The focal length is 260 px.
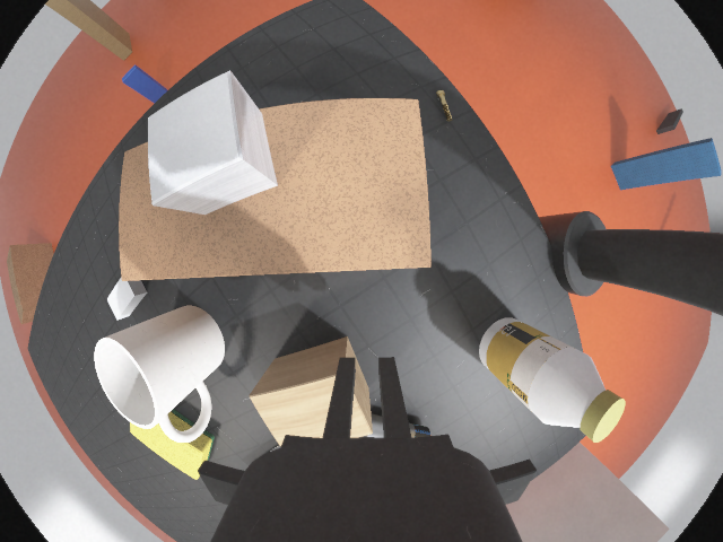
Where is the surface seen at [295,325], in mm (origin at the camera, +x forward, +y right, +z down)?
(212, -56, 47)

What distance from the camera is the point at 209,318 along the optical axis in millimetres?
205

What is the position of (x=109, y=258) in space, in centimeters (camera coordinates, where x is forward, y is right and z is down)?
(20.1, -30.0, -1.5)

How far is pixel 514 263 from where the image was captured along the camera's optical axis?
21.0 centimetres

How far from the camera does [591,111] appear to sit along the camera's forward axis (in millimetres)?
946

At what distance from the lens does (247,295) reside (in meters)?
0.21

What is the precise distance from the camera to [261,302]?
0.21 metres

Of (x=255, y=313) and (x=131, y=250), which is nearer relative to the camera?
(x=131, y=250)

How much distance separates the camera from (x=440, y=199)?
0.669 feet

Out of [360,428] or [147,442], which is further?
[147,442]

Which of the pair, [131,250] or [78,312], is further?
[78,312]

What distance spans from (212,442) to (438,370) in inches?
10.67

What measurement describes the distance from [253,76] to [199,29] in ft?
5.61

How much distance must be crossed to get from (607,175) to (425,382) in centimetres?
178.2

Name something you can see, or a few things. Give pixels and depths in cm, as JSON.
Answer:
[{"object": "bolt", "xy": [444, 104], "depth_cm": 18.9}, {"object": "mug", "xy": [165, 368], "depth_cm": 12.7}, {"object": "cube", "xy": [208, 148], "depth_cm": 7.9}, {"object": "block", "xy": [308, 392], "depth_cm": 14.9}, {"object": "bottle", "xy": [550, 378], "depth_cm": 11.9}, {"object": "sponge", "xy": [175, 451], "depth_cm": 18.9}]

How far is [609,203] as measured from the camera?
1.01 meters

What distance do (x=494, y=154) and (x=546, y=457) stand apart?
41.8 centimetres

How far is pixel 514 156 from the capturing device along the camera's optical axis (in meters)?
0.98
